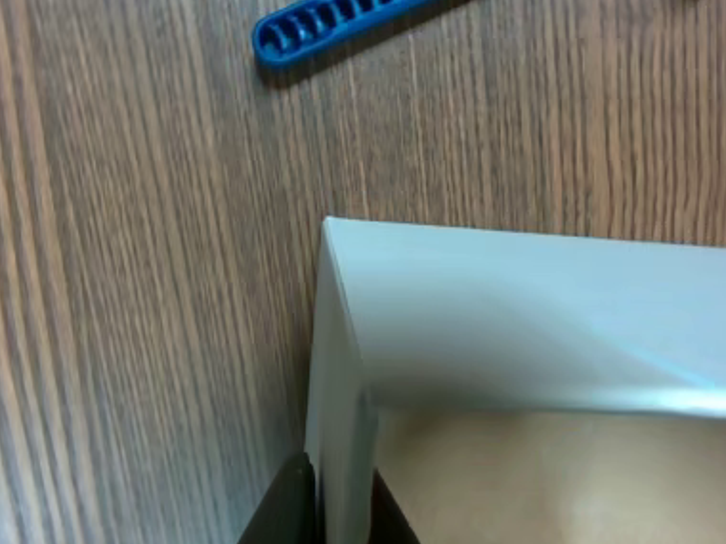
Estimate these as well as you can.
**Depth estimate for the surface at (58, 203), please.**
It's 14.5 cm away.

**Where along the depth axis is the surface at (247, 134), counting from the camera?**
14.6 cm.

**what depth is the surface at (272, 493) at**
7.9 cm.

